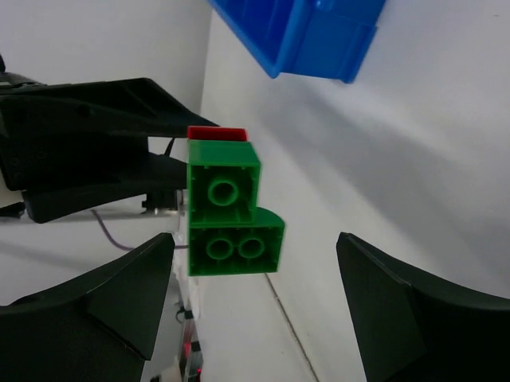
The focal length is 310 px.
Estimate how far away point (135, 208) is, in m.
0.992
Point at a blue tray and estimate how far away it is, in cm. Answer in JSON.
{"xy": [307, 37], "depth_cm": 25.4}
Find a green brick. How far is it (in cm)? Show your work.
Location: (221, 250)
Edges: (189, 243), (282, 239)
Size in pixels = √((282 − 189)² + (243 − 239)²) = 93 px
Real size ≈ 4.2 cm
Depth = focal length × real size / size in pixels = 310 × 4.2 / 93 = 14.0 cm
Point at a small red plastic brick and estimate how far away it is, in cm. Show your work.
Location: (202, 133)
Edges: (187, 132), (246, 134)
Size in pixels = √((246 − 187)² + (134 − 132)²) = 59 px
Real size ≈ 3.0 cm
Depth = focal length × real size / size in pixels = 310 × 3.0 / 59 = 15.8 cm
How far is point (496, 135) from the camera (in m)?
0.188
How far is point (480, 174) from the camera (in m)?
0.197
